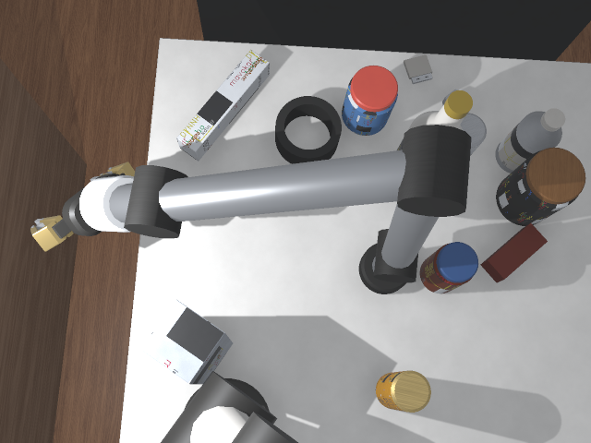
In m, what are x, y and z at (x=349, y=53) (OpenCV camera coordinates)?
(0.091, -0.284, 1.131)

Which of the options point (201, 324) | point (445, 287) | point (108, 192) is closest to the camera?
point (108, 192)

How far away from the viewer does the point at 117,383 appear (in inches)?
67.25

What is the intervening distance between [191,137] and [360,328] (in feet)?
1.280

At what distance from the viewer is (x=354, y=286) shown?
3.400 ft

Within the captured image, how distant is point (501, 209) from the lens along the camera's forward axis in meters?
1.060

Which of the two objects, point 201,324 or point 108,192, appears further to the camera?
point 201,324

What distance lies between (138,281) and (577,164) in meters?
0.666

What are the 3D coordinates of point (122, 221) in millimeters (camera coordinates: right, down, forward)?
(-195, -1, 755)

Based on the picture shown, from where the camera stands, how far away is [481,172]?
1.090 m

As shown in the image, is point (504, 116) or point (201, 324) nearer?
point (201, 324)

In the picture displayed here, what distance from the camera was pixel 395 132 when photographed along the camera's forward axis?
1100 millimetres

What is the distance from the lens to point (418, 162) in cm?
56.0

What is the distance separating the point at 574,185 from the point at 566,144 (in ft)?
0.619

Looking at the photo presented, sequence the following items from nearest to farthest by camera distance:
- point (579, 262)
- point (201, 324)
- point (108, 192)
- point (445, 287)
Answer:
point (108, 192) → point (201, 324) → point (445, 287) → point (579, 262)

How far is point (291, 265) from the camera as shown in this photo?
1.040 m

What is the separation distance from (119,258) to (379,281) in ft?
3.215

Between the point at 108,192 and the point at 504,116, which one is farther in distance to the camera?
the point at 504,116

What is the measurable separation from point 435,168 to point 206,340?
1.259ft

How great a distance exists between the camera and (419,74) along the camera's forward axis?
111.7cm

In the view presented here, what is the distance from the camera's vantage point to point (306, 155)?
103.3 cm

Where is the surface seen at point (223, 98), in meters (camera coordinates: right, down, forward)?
(-0.114, -0.193, 1.052)

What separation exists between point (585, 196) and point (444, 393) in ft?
1.304
